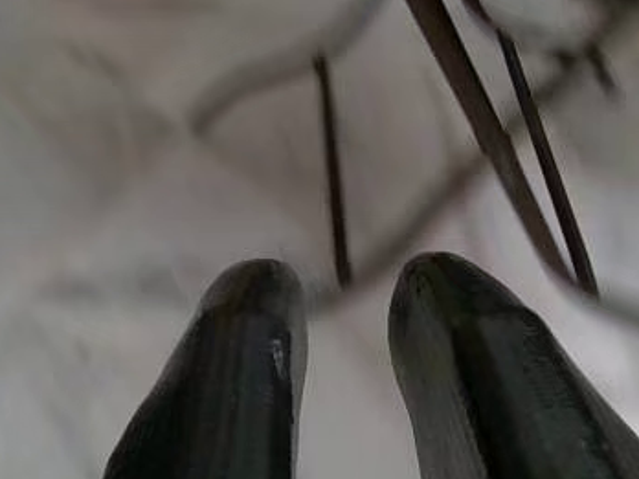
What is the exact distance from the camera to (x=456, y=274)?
93 millimetres

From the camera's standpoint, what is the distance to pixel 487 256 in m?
0.965

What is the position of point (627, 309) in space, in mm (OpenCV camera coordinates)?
(372, 85, 911)

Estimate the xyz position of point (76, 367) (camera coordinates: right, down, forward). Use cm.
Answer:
(-29.7, 15.8, 89.6)

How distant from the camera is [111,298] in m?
0.948

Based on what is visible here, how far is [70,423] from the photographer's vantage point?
2.823 ft

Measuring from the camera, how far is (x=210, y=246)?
0.991m

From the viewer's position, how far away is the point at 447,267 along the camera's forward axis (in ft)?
0.314

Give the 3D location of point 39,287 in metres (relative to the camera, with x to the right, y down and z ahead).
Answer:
(-0.368, 0.064, 0.962)

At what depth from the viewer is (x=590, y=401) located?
67 millimetres

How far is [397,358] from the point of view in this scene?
0.338 ft

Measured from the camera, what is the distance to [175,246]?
0.993 m
